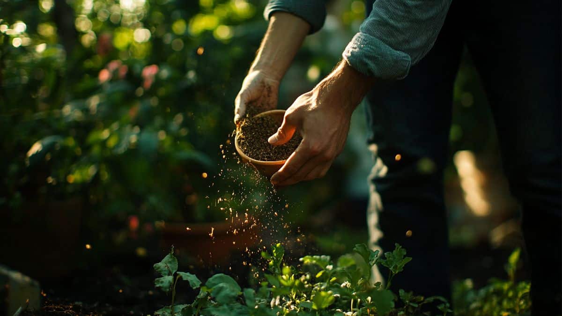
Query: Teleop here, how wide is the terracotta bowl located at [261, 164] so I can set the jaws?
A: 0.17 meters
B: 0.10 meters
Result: B: 0.10 meters
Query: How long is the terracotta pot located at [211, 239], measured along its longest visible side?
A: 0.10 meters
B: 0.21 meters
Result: B: 0.21 meters
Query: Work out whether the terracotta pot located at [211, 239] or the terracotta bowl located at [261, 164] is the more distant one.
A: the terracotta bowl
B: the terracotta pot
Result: B: the terracotta pot
